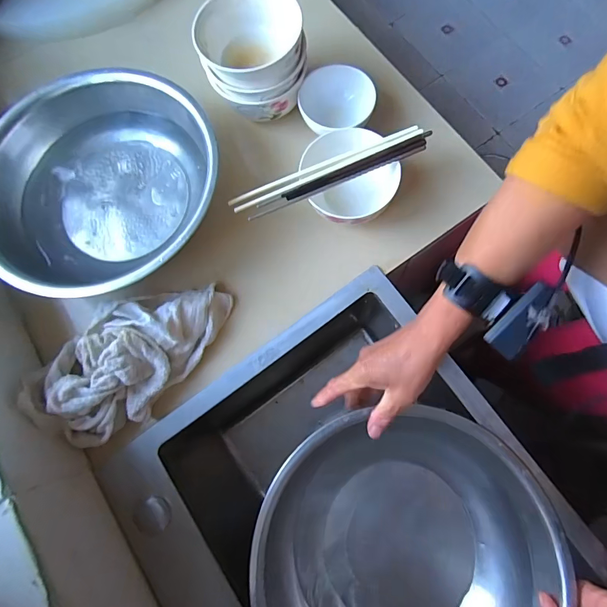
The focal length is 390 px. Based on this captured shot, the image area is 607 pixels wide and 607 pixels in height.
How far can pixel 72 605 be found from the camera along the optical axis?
0.353 meters

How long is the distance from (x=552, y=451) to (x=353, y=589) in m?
0.632

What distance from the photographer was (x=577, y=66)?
1248 mm

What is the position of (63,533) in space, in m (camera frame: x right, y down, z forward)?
(-0.217, 0.207, 0.384)

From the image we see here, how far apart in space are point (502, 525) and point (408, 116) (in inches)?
20.28

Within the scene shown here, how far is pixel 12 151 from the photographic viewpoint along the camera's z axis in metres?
0.487

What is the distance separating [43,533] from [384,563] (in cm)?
35.3

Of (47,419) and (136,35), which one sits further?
(136,35)

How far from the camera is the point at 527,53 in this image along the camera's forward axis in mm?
1280

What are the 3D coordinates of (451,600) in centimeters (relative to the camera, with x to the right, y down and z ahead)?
(16.7, 32.9, 44.6)

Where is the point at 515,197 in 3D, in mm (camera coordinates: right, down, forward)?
(171, -86, 297)

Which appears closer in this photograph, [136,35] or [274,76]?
[274,76]

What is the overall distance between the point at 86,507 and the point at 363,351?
324 mm

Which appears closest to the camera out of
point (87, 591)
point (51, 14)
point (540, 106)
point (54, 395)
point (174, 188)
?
point (87, 591)

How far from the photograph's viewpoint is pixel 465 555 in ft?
1.501

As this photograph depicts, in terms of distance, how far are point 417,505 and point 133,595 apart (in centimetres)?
31.6

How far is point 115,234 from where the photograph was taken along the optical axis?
0.509 metres

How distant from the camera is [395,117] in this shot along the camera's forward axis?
0.513 meters

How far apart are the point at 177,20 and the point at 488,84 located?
1102 mm

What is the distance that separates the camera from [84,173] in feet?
1.735

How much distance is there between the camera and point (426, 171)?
19.60 inches

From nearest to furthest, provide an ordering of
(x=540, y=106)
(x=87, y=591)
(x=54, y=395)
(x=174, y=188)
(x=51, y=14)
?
(x=87, y=591), (x=54, y=395), (x=174, y=188), (x=51, y=14), (x=540, y=106)
